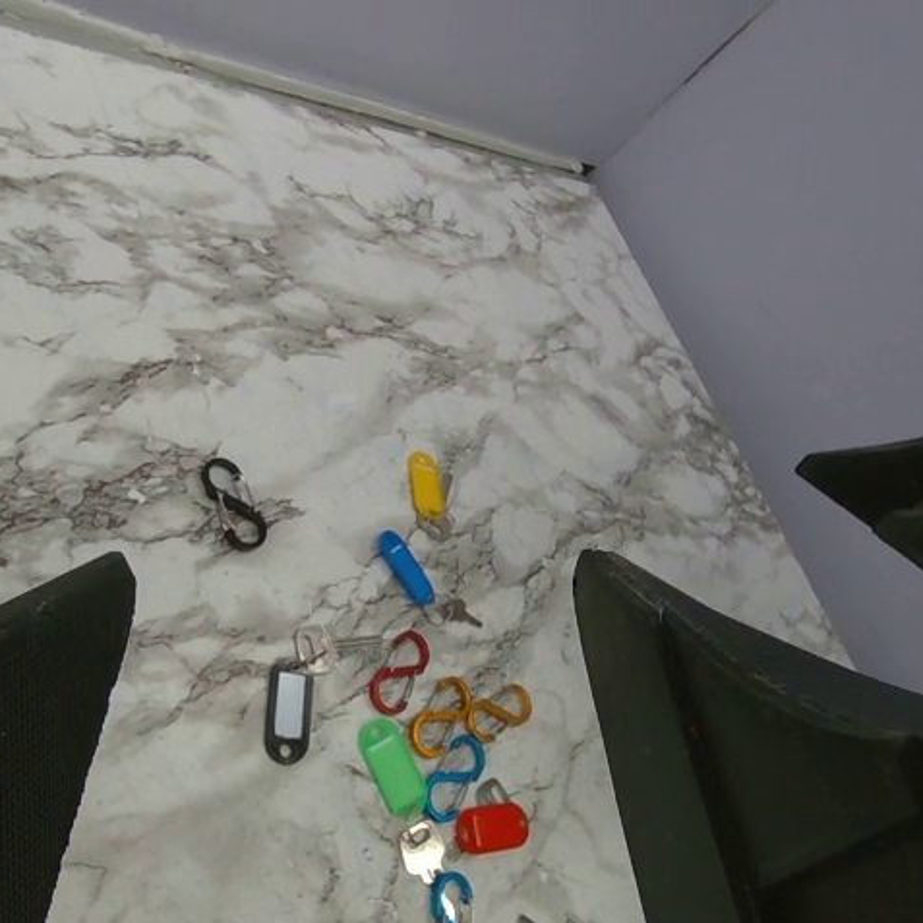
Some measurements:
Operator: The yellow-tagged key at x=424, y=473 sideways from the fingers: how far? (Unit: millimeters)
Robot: 31 millimeters right
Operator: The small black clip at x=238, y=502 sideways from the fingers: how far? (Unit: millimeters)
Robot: 68 millimeters left
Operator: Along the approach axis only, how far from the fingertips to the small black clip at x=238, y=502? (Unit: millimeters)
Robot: 155 millimeters
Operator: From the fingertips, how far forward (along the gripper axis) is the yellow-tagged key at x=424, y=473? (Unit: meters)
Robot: 0.226 meters
